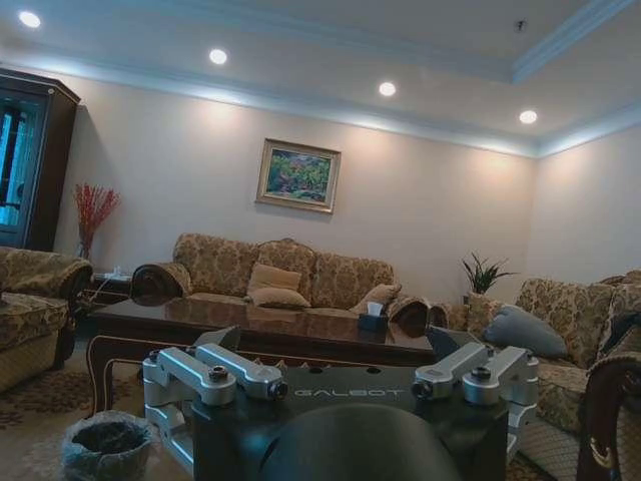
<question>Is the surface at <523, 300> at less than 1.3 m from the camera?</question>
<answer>No.</answer>
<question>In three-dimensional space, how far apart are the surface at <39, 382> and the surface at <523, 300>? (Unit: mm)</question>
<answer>3186 mm.</answer>
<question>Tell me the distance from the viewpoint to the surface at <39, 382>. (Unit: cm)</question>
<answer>212.1 cm.</answer>
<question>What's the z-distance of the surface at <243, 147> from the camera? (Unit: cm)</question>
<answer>398.0 cm.</answer>
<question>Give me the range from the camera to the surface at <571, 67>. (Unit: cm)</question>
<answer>291.7 cm.</answer>
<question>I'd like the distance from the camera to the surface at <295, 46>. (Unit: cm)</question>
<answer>320.1 cm.</answer>
